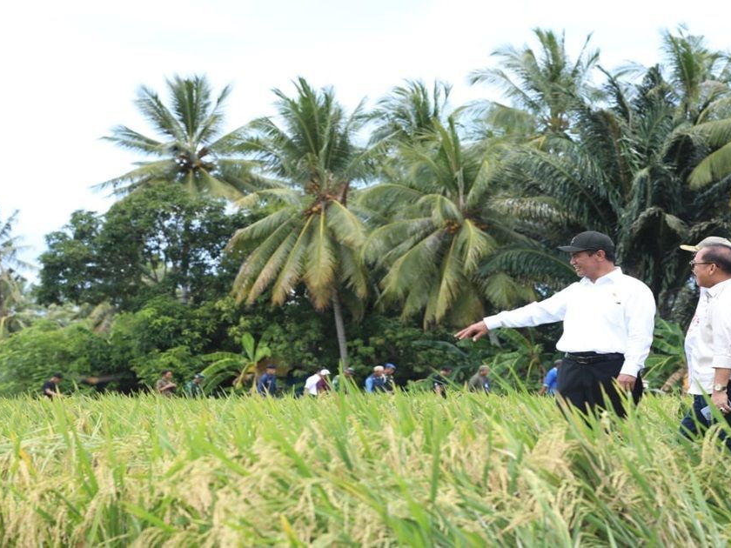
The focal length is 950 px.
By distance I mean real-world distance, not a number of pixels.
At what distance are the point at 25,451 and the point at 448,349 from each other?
2501cm

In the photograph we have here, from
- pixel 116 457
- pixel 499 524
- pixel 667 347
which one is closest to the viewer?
pixel 499 524

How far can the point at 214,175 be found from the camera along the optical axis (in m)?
39.7

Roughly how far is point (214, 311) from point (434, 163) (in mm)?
9234

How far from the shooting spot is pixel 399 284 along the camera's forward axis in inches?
1016

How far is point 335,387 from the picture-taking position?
4.87 metres

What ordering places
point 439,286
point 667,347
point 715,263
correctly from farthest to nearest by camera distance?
point 439,286 > point 667,347 > point 715,263

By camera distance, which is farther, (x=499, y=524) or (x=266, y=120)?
(x=266, y=120)

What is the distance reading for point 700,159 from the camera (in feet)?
77.5

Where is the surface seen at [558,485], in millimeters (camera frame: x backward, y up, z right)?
(-2805, -632, 574)

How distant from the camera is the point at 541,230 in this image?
2582cm

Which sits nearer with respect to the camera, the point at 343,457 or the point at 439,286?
the point at 343,457

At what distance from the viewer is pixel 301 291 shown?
31801 mm

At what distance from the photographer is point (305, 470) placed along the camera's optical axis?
268 centimetres

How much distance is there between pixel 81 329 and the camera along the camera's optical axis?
3229 cm

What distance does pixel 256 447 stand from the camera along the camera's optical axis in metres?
2.87

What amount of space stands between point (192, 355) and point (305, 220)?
546cm

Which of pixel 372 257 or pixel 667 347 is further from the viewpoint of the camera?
pixel 372 257

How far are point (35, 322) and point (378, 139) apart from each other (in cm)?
1349

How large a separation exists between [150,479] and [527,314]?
294 centimetres

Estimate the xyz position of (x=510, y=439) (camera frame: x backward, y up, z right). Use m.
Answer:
(-2.93, -0.52, 0.45)

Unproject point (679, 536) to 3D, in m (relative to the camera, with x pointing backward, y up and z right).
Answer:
(-2.68, -0.75, 0.90)

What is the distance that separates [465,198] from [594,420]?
24085mm
